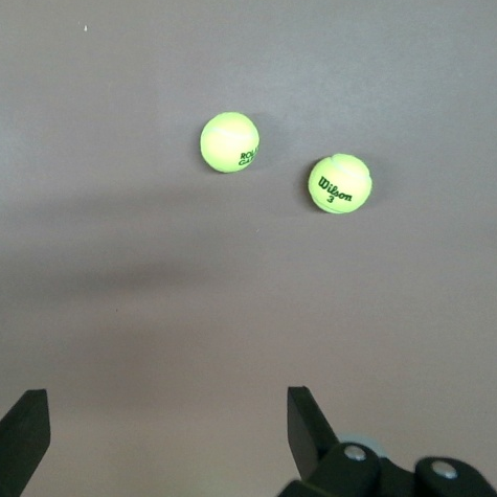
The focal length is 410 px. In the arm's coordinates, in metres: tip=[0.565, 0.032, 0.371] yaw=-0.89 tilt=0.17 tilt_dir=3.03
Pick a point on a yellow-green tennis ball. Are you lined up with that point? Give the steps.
Yellow-green tennis ball: at (228, 140)
Going straight down, the gripper lands at: (218, 225)
Offset right in the image ≈ 0.015 m
Offset up in the image ≈ 0.105 m
Image right, in the arm's axes = (cos(yaw), sin(yaw)) = (cos(-0.89), sin(-0.89)) = (0.629, -0.777)
Image up, in the arm's axes = (-sin(yaw), cos(yaw)) = (0.777, 0.629)
Move = offset right * image right + offset up * image up = 0.015 * (0.629, -0.777) + 0.105 * (0.777, 0.629) = (0.091, 0.054) m
Goal = tip + move = (0.565, 0.032) + (0.091, 0.054) = (0.656, 0.086) m
Length of the move = sqrt(0.091^2 + 0.054^2) = 0.106 m
Lined up (within 0.02 m)? 0.106 >= 0.02, so no
